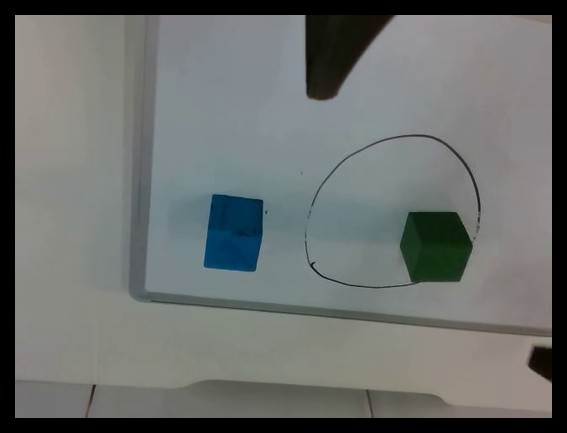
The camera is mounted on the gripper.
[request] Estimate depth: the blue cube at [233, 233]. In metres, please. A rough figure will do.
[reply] around 0.44m
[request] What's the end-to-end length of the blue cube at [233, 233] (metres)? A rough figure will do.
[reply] around 0.07m
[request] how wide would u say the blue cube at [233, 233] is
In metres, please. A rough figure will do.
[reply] around 0.05m
